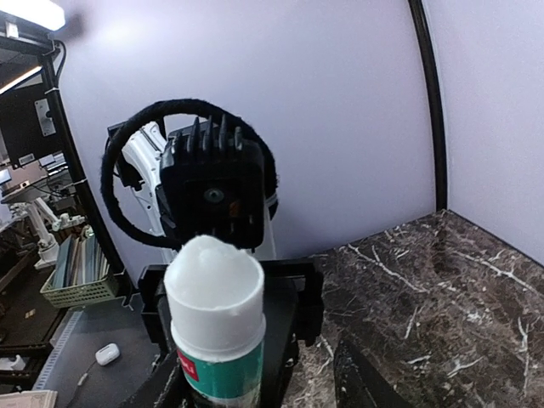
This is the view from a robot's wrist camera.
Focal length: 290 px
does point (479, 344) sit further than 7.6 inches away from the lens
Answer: yes
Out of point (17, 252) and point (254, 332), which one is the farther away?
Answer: point (17, 252)
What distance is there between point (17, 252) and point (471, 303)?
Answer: around 183.3 inches
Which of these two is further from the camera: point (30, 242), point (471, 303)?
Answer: point (30, 242)
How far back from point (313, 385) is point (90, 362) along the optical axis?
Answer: around 4.8 inches
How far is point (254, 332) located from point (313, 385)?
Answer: around 17.2 inches
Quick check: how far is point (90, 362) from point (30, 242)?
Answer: around 161.2 inches
